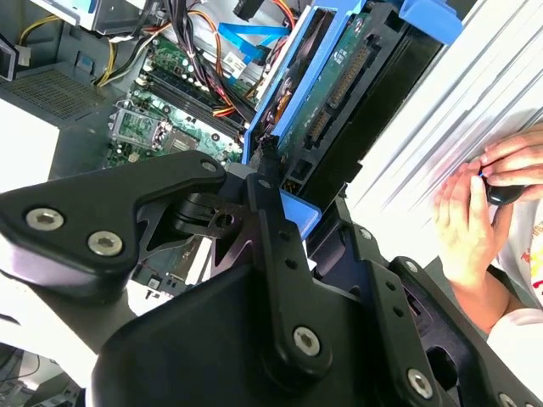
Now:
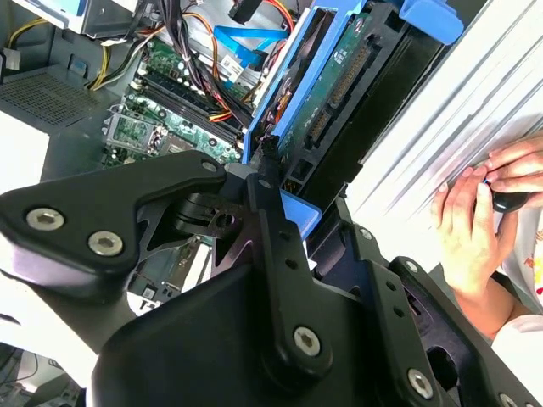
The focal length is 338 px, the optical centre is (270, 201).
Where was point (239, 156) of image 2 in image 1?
[241, 152]
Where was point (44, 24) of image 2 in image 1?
[53, 21]
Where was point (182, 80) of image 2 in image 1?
[187, 77]
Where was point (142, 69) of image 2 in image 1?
[147, 65]
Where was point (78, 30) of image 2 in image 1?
[89, 27]
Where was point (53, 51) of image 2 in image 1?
[61, 48]
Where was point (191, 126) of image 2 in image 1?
[194, 122]
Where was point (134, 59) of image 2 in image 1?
[140, 56]
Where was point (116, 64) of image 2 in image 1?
[122, 61]
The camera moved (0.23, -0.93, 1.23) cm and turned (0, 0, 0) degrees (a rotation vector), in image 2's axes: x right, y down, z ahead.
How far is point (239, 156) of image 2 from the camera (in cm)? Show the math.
In image 1: (241, 152)
Lens distortion: small
Corrected for the turn = (241, 152) rotated by (0, 0, 0) degrees = (241, 152)
Parallax in y = 152 - 156 = -4 px, too small to triangulate
Depth ≈ 46.5 cm
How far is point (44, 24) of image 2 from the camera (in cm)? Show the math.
In image 1: (53, 21)
Lens distortion: small
Corrected for the turn = (53, 21) rotated by (0, 0, 0) degrees = (53, 21)
Parallax in x = 53 - 44 = 9 px, too small to triangulate
Depth ≈ 38.3 cm
